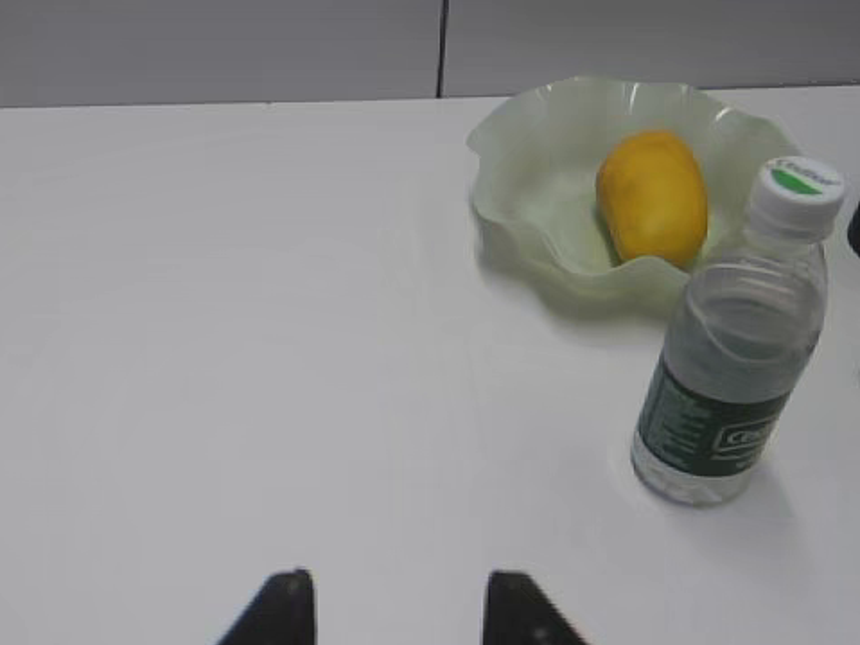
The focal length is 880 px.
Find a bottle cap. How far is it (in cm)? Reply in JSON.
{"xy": [798, 189], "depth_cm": 32.1}
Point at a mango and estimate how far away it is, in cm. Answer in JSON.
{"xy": [650, 184], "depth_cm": 52.8}
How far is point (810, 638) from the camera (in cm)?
38.0
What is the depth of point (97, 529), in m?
0.412
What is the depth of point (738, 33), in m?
0.691
